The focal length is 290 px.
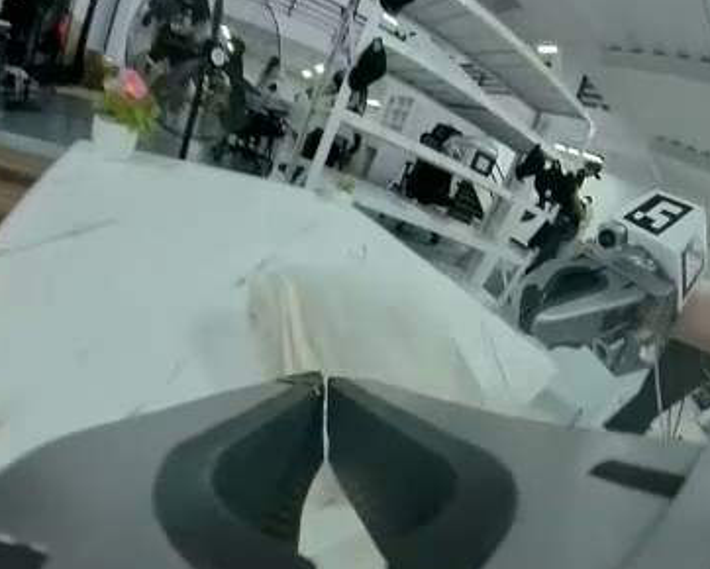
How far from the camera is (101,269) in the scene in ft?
0.704

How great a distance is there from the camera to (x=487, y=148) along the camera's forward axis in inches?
72.93

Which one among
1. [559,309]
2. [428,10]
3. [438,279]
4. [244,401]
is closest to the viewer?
[244,401]

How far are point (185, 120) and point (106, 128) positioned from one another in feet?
3.251

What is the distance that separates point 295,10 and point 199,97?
635.0cm

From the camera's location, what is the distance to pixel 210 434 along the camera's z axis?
66 mm

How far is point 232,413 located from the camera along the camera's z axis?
0.076 meters

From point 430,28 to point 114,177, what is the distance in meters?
2.223

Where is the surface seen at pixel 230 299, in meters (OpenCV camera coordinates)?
(-0.122, 0.017, 0.277)

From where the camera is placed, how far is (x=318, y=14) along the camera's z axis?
16.274 ft

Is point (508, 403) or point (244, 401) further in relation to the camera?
point (508, 403)

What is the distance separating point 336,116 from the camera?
125.9 centimetres

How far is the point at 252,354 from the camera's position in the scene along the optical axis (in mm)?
235

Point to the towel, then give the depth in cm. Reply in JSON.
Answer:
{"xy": [344, 310], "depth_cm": 35.3}

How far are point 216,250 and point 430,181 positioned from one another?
296.3 centimetres

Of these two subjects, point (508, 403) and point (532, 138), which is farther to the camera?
point (532, 138)

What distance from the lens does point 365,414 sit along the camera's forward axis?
0.091m

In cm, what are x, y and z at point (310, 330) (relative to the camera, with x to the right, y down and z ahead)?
(-4.4, 4.7, 29.7)
